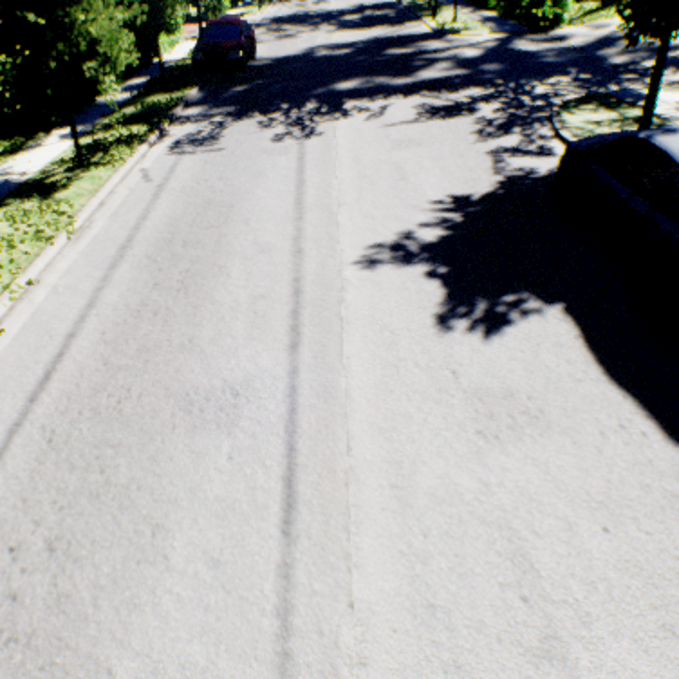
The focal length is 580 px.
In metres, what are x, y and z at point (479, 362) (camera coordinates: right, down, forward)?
(1.36, 0.18, 6.20)

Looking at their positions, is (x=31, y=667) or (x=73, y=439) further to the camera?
(x=73, y=439)

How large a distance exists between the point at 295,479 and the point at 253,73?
18.4 metres

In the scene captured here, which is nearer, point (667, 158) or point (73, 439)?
point (73, 439)

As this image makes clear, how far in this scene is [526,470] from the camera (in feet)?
16.7

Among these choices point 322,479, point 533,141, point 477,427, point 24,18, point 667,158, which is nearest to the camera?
point 322,479

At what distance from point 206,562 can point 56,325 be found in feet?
13.0

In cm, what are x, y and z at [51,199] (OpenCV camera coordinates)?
(-545, -264, 1000)

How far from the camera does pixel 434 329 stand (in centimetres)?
666

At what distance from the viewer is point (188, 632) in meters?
3.94

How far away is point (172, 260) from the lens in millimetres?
8108

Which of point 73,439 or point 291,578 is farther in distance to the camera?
point 73,439

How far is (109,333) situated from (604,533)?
5.21m

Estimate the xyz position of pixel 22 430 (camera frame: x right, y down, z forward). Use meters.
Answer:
(-3.09, 0.88, 5.36)

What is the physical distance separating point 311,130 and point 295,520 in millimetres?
10618

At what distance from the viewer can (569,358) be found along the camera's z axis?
6252mm

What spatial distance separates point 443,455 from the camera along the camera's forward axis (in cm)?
519

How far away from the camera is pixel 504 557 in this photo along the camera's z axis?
447cm

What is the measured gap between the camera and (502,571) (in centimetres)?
438

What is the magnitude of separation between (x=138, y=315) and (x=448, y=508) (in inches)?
168

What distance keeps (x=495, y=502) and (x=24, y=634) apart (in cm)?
349

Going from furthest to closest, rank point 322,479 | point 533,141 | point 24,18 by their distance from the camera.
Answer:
point 533,141 → point 24,18 → point 322,479

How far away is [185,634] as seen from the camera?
393cm
